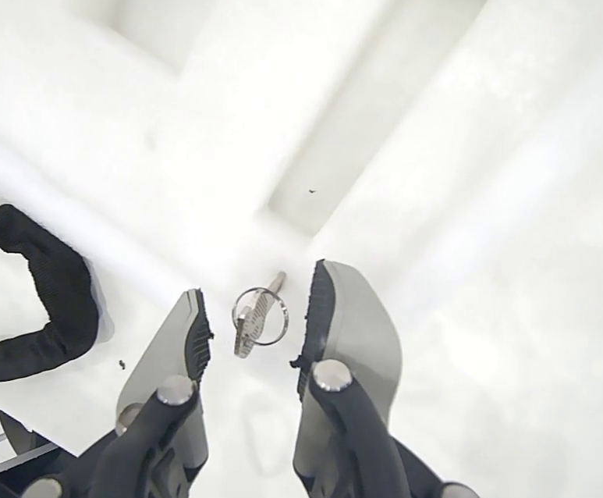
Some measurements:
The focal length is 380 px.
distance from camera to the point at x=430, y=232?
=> About 13.1 centimetres from the camera.
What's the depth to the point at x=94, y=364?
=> Its depth is about 23.7 centimetres.
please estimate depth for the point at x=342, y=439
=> Depth: 7.1 centimetres.
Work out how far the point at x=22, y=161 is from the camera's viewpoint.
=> 15.2 centimetres, roughly.
